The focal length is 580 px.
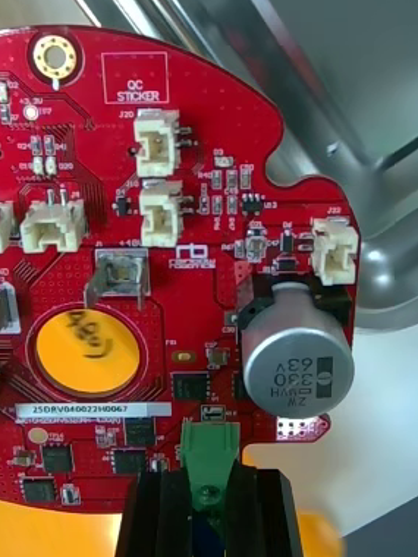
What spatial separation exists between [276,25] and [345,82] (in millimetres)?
36

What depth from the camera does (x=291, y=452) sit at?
0.30m

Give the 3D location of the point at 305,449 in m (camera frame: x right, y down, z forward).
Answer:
(0.048, 0.084, 0.295)

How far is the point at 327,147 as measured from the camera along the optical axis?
23.4 cm

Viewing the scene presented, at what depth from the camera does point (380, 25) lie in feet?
0.71

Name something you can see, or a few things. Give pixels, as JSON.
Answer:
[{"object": "round red circuit board", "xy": [99, 263]}]

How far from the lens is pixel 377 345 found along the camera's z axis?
0.896 ft

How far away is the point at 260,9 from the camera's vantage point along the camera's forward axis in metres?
0.21

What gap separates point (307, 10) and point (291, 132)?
0.156 ft

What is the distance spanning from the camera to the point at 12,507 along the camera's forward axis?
306 mm

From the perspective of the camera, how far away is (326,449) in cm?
29.5

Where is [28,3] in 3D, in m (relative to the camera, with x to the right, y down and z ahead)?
(-0.070, -0.106, 0.214)

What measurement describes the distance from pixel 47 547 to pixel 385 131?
0.880ft

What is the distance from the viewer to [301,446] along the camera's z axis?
0.29 m

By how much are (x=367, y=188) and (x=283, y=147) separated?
40 millimetres
